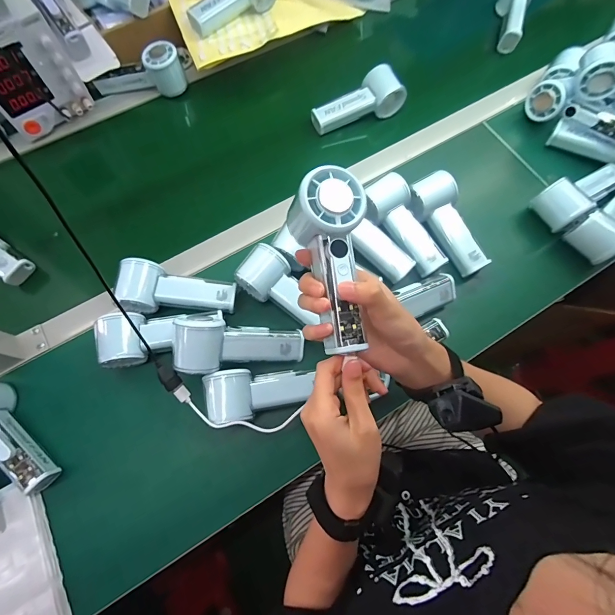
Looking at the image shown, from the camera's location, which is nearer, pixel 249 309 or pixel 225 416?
pixel 225 416

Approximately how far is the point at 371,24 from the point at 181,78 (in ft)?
1.507

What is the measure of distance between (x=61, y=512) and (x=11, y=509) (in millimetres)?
54

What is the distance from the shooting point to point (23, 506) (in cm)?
37.4

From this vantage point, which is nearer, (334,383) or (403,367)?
(334,383)

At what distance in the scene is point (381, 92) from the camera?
1.844 feet

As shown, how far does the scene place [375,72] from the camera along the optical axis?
1.871 feet

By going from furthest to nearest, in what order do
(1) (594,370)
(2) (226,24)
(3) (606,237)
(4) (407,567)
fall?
(1) (594,370) → (2) (226,24) → (3) (606,237) → (4) (407,567)

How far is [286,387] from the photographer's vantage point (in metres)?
0.410

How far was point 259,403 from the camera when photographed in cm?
39.7

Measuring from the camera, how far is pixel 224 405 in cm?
38.1

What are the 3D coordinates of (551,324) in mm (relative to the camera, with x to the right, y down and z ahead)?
(717, 52, 1049)

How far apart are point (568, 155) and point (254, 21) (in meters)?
0.576

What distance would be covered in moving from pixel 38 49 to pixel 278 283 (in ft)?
1.562

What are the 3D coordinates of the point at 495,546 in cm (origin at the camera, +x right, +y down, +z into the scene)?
(13.0, 16.6, 24.6)

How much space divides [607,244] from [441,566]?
480 millimetres

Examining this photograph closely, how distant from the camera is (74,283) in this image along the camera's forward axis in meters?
0.840

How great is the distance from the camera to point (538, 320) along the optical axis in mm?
1083

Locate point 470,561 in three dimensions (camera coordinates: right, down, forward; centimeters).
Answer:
(11.6, 18.2, 25.4)

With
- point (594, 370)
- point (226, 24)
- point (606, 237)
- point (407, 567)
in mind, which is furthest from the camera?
point (594, 370)

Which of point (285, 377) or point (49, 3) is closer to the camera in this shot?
point (285, 377)

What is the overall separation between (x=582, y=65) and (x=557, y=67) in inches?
2.21

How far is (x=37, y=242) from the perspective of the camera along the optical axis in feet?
2.302
